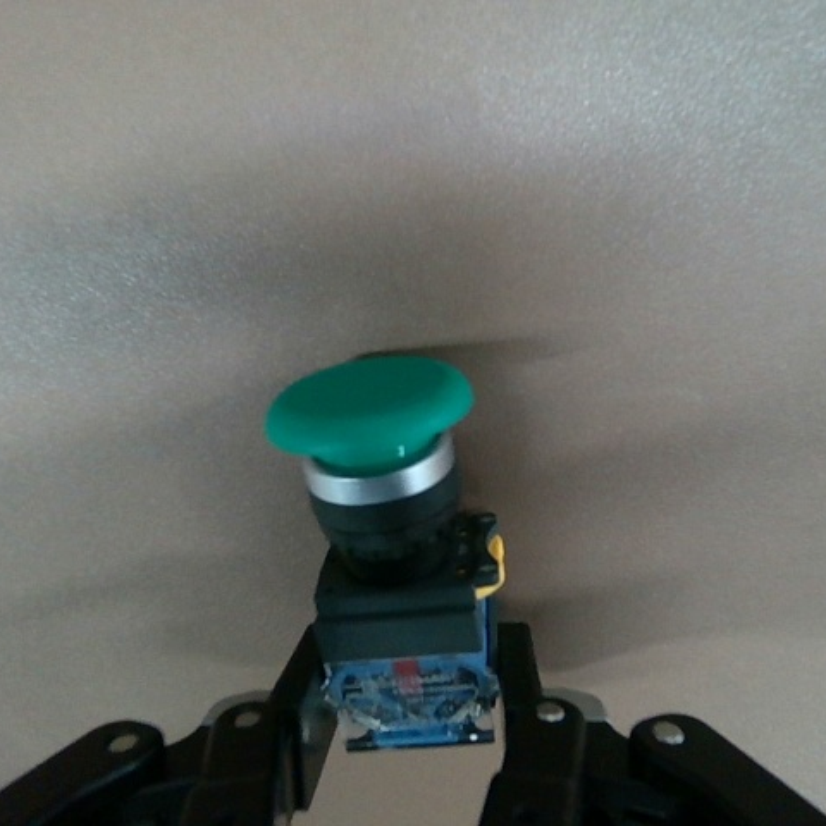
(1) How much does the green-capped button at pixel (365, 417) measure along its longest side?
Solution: 0.038 m
